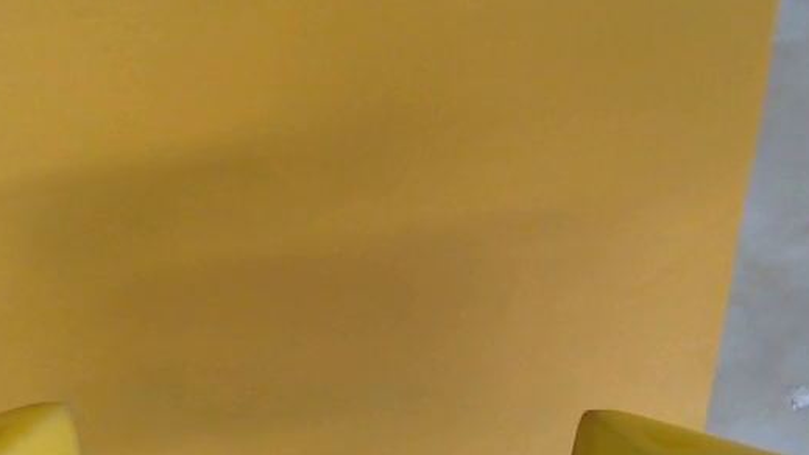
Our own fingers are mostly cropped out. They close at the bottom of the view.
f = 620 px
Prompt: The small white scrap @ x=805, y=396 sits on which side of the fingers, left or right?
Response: Easy: right.

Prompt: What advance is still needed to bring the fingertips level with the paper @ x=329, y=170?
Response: About 1.5 inches, forward only.

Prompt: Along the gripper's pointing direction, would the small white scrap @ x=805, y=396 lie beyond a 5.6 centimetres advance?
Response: no

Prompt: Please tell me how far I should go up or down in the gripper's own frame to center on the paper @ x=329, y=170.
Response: The up/down offset of the paper @ x=329, y=170 from the tool axis, in the gripper's own frame, is 1.1 inches up.

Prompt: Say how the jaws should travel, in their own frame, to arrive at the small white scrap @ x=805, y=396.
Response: Go 4.4 inches to the right, 1.1 inches down and 1.6 inches forward.

